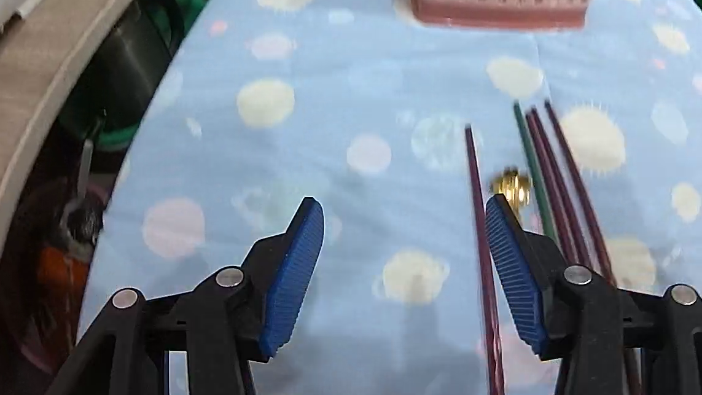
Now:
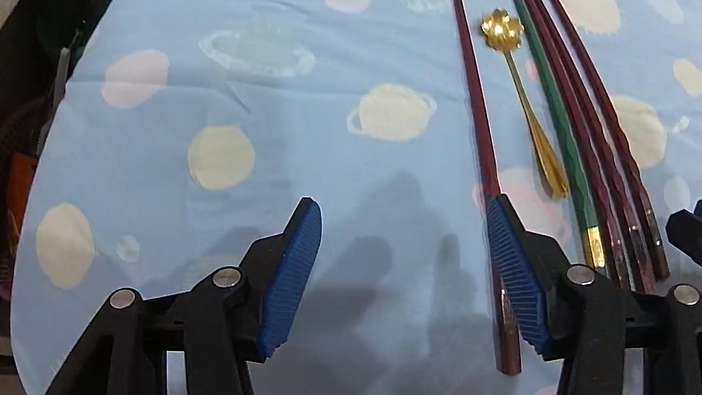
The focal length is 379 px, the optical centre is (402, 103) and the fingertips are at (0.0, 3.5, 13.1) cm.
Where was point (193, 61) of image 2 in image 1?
[226, 216]
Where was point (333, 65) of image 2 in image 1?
[358, 232]
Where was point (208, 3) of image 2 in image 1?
[235, 153]
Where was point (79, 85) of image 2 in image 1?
[118, 223]
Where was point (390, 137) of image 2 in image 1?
[410, 301]
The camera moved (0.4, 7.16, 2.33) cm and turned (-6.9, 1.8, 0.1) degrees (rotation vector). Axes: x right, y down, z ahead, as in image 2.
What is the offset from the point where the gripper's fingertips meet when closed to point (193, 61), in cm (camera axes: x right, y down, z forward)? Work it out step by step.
Match in image 1: (226, 216)
Lens distortion: too large to triangulate
Depth by eye ~ 19.4 cm
Right of the camera ~ -12.1 cm
Down from the camera ~ -2.4 cm
From the fingertips = (right, down, depth) - fingertips = (-12.1, -2.4, 19.4) - (0.0, 3.5, 13.1) = (-12.1, -5.9, 6.3) cm
Between the fingers? no
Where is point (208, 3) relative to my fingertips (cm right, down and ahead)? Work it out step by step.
Match in image 1: (235, 153)
Lens distortion: too large to triangulate
Depth by eye ~ 21.9 cm
Right of the camera ~ -12.8 cm
Down from the camera ~ -6.5 cm
From the fingertips = (right, down, depth) - fingertips = (-12.8, -6.5, 21.9) - (0.0, 3.5, 13.1) = (-12.8, -10.0, 8.8) cm
Between the fingers? no
